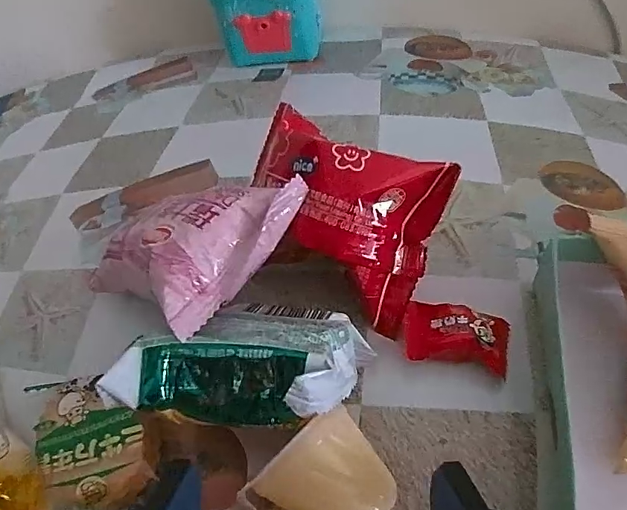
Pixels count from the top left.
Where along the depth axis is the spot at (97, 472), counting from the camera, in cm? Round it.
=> 13
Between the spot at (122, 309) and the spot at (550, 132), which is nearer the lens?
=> spot at (122, 309)
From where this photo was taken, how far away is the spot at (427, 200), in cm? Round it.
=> 16
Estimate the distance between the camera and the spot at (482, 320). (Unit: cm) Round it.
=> 16
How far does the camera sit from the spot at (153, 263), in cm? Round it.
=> 14
